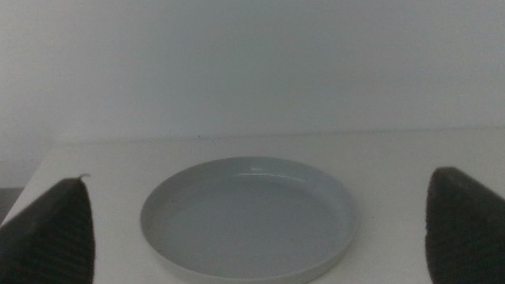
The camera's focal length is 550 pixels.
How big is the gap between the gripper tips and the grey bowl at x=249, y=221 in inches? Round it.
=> 15 inches.
